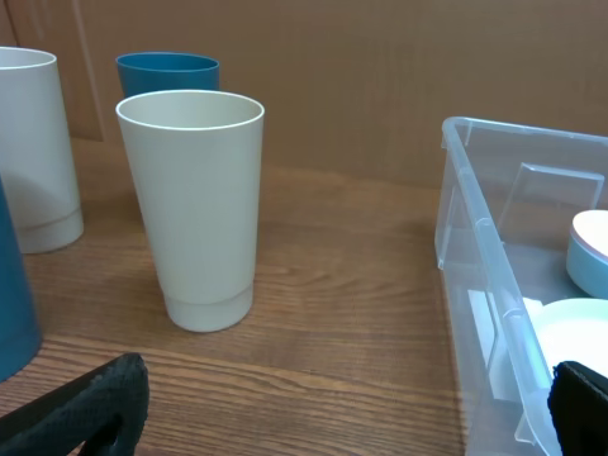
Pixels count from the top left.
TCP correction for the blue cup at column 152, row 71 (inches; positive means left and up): 7, 2
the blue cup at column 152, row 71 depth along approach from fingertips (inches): 12
